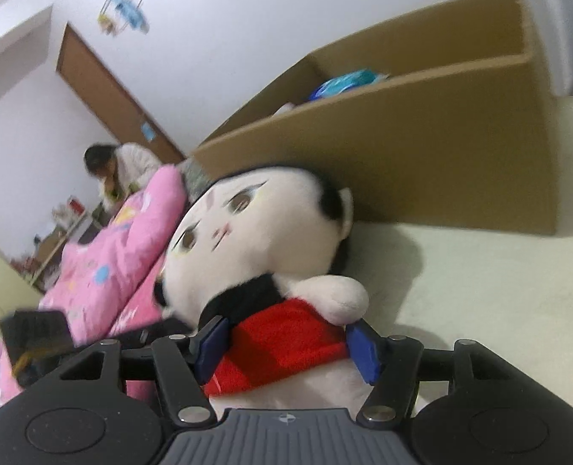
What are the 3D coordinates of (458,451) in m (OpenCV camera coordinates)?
(0.030, 0.038, 0.040)

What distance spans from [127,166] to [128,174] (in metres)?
0.050

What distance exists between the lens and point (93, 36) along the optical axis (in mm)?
1700

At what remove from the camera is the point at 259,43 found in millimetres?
1346

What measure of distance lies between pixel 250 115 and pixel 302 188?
0.241m

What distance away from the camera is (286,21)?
1184 mm

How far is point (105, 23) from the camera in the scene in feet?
5.127

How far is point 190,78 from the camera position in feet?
5.673

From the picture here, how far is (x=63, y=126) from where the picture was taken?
7.365ft

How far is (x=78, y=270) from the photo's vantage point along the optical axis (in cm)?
107.7

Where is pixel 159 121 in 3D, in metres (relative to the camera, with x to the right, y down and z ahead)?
(-0.967, -0.859, 2.206)

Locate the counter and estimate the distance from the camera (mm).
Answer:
[502, 297], 143 mm

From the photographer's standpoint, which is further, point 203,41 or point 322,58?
point 203,41

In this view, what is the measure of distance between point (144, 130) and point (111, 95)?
427mm

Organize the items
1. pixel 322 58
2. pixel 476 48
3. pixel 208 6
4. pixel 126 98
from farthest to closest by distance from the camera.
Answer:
pixel 126 98 > pixel 208 6 > pixel 322 58 > pixel 476 48

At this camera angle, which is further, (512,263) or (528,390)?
(512,263)

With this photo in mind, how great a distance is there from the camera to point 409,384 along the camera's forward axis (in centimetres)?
6.3

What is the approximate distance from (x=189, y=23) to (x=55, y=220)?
6.098 ft
